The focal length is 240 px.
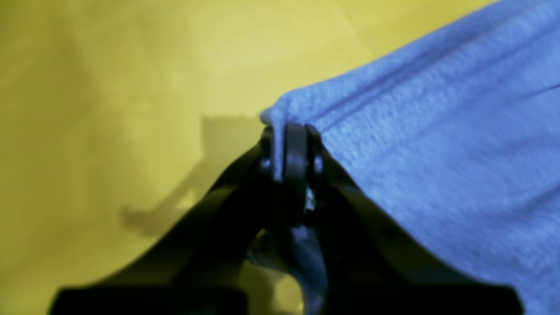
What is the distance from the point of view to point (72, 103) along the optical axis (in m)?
0.18

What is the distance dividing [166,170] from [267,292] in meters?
0.12

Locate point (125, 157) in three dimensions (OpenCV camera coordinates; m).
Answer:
(-0.120, -0.002, 0.179)

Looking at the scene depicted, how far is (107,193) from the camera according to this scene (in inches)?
6.85

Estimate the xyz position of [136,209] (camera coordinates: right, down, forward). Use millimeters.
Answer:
(-108, 36, 173)

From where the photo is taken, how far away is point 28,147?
0.576 ft

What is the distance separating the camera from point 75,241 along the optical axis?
16.7cm

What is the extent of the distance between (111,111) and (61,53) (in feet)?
0.22

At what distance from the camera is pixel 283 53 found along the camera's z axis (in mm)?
202

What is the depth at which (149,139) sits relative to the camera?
18.2 centimetres

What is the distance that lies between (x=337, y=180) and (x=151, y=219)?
0.15m

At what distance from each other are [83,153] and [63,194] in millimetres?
33

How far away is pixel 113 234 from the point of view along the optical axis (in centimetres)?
16.9

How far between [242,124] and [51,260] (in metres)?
0.16

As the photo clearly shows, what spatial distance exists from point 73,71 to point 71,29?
0.04 metres

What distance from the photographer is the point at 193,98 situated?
18.9cm

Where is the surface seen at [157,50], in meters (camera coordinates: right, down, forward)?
(-0.105, -0.091, 0.196)

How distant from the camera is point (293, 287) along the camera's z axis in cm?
16.7
